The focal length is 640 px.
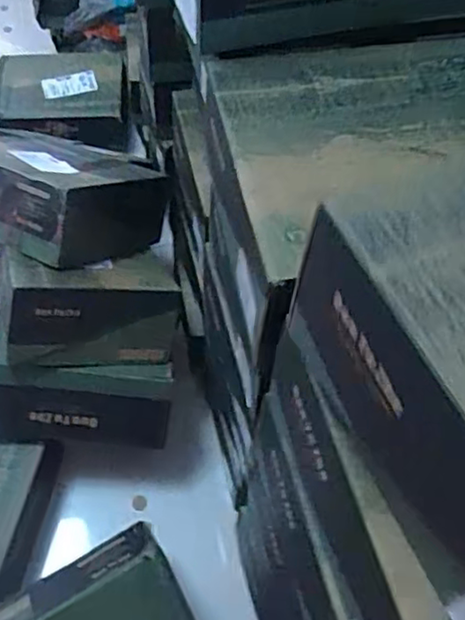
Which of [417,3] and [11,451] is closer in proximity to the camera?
[417,3]

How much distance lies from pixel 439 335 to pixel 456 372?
1.8 centimetres

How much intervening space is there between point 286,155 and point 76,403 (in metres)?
0.62

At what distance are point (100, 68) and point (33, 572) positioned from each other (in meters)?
1.16

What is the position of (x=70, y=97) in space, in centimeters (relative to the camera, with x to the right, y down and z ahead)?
(-39.8, -52.3, 152.3)

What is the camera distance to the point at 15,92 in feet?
5.15

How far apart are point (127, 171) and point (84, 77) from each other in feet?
1.88

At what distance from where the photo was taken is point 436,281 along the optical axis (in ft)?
0.97

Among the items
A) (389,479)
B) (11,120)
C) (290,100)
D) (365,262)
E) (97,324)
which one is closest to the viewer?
(365,262)

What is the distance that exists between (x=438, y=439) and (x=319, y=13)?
430 mm

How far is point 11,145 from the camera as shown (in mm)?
1154

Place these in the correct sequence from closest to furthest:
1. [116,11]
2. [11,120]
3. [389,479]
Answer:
[389,479] → [11,120] → [116,11]

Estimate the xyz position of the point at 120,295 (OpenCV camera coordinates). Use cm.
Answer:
(-17.0, -2.3, 96.4)

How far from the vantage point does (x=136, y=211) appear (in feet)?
3.46

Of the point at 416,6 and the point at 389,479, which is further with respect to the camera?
the point at 416,6

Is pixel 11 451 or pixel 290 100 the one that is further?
pixel 11 451

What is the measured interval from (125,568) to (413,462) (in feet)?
2.02

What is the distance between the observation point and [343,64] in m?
0.59

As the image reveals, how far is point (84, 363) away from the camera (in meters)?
0.99

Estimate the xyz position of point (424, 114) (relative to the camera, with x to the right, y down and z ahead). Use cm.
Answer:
(16.6, -17.0, 55.8)

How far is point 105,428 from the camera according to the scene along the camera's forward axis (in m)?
1.02

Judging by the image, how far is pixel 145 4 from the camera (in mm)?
905

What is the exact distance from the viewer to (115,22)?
66.83 inches
